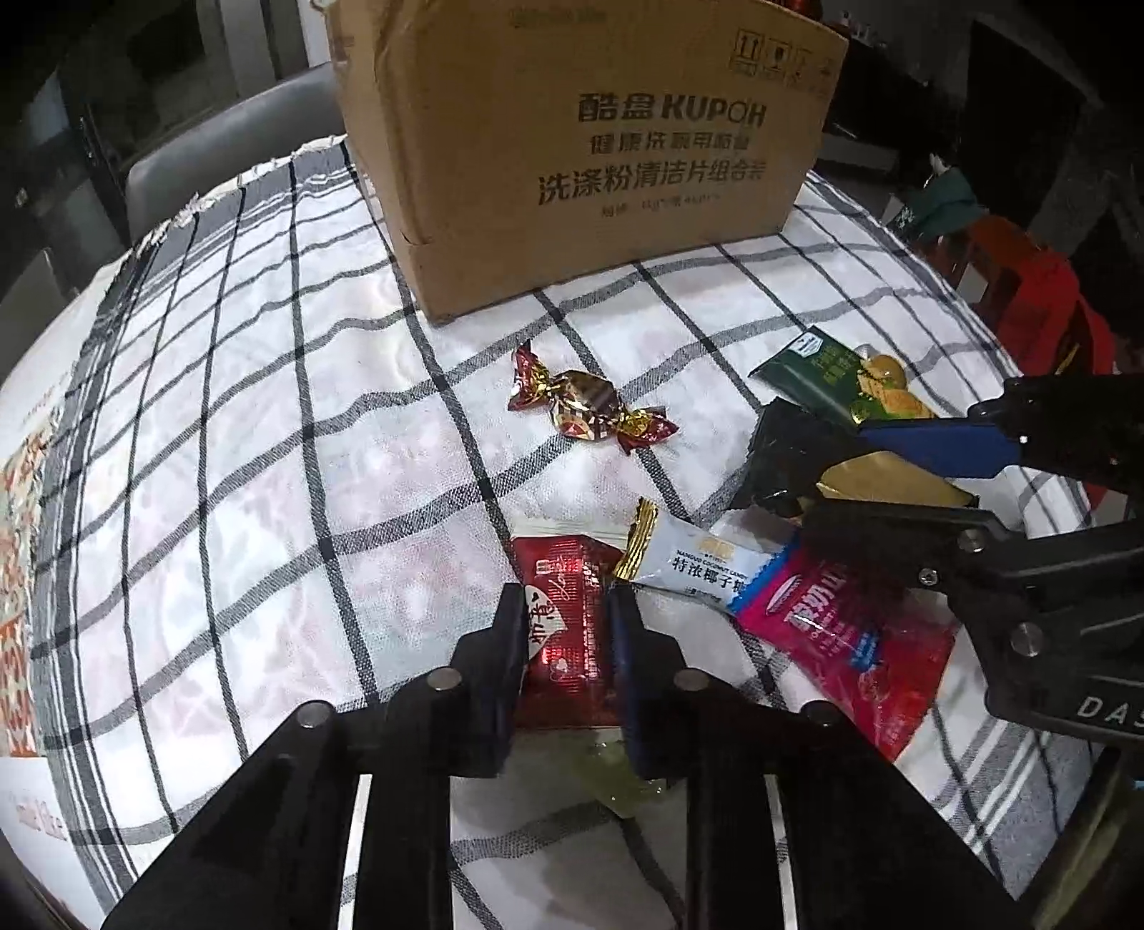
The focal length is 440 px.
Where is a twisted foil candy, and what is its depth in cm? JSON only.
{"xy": [585, 405], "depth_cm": 14.2}
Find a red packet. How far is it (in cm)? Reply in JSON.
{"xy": [565, 692], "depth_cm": 9.7}
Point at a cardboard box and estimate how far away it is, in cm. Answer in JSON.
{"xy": [530, 143], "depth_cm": 11.9}
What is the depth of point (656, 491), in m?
0.146
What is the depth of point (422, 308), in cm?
17.0
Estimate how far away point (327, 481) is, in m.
0.145
